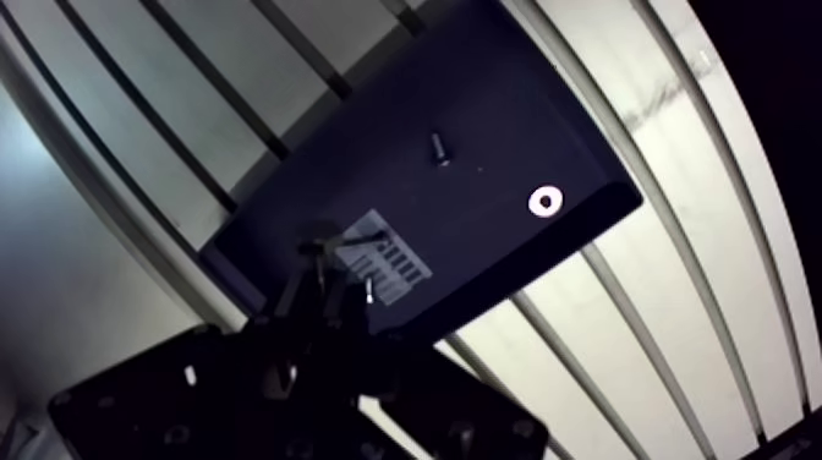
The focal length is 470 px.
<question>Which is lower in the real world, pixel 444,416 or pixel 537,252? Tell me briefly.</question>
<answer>It's pixel 537,252.</answer>
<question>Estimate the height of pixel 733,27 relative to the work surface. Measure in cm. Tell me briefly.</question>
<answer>Its height is 0.0 cm.</answer>
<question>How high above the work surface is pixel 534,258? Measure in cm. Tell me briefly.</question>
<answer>Its height is 1.8 cm.</answer>
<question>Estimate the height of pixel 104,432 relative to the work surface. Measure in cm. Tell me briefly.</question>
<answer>Its height is 18.5 cm.</answer>
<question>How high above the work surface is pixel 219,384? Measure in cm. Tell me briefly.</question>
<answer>It's 16.5 cm up.</answer>
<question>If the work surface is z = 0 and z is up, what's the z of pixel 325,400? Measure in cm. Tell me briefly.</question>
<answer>Its height is 16.4 cm.</answer>
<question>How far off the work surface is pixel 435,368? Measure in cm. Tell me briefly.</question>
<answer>Its height is 14.4 cm.</answer>
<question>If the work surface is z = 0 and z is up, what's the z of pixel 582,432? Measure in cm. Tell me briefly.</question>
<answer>It's 0.0 cm up.</answer>
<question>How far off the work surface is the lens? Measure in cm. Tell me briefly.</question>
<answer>It's 23.6 cm up.</answer>
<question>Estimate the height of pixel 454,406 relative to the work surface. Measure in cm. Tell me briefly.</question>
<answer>It's 15.9 cm up.</answer>
